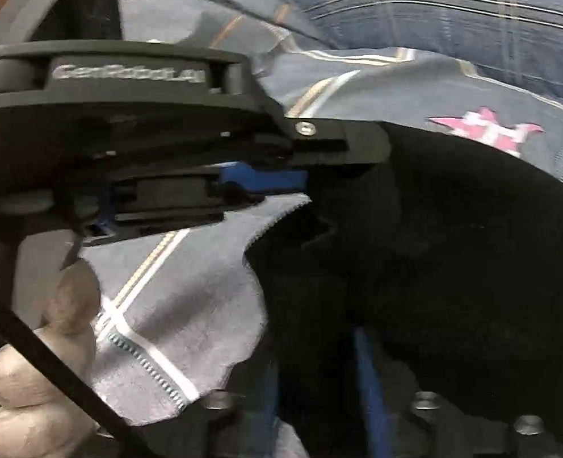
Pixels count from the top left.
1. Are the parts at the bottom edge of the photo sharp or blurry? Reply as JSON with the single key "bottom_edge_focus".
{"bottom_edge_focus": "blurry"}
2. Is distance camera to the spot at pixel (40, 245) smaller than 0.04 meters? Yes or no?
No.
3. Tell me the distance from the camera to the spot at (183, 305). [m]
About 0.196 meters.
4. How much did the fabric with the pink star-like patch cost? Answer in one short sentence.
I can't tell its price from the photo.
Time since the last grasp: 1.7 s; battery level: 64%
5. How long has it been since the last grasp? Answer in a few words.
1.7 s
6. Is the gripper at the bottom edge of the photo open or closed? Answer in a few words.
Open, with its jaws apart
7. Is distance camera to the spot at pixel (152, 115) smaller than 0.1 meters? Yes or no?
Yes.
